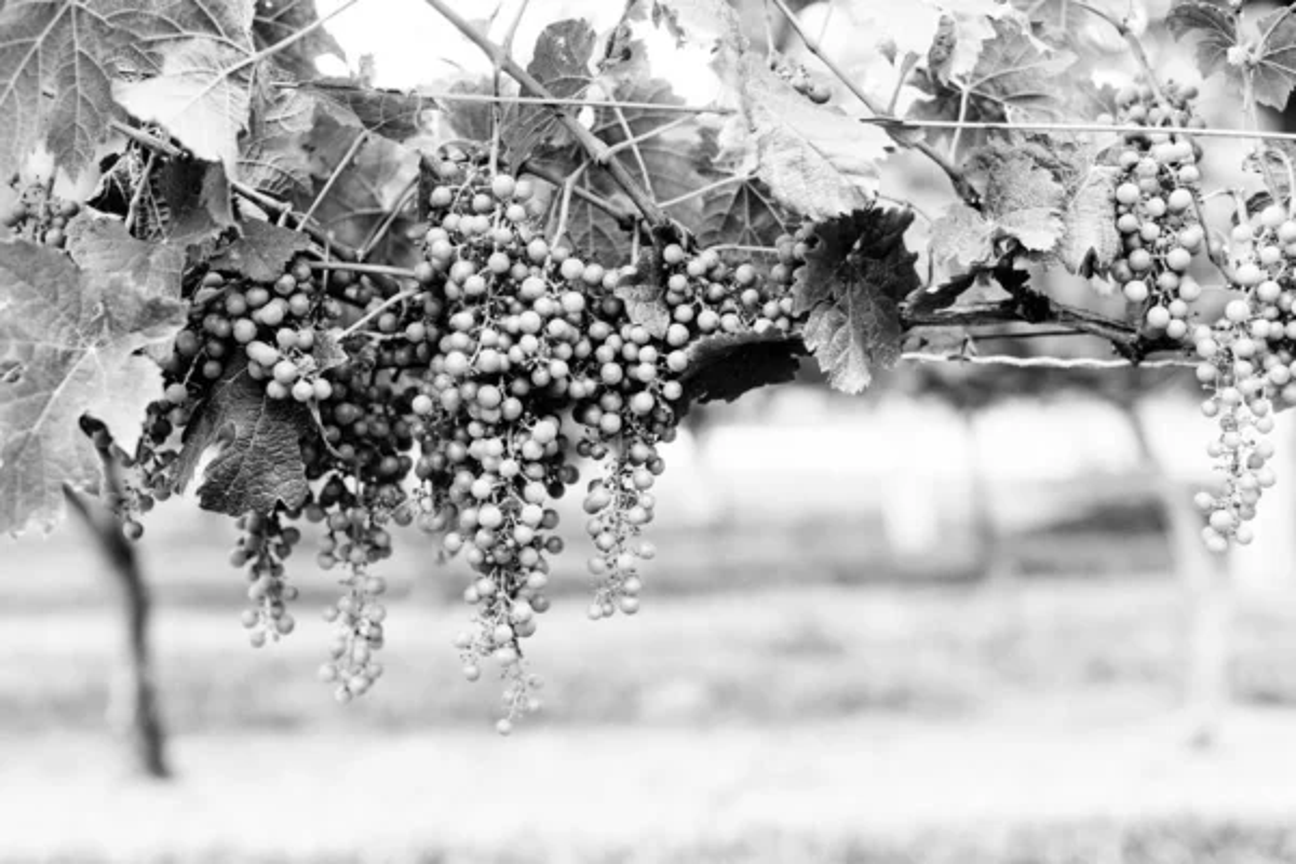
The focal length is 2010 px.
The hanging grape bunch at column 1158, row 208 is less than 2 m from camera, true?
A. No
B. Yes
B

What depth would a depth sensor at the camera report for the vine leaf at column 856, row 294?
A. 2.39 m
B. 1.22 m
B

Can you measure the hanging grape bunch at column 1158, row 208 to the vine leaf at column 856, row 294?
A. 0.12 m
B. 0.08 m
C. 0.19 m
C

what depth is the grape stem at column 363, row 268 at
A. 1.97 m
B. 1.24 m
B

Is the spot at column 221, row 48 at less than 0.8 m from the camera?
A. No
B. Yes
A

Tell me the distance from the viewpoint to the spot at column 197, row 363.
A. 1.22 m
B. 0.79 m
A

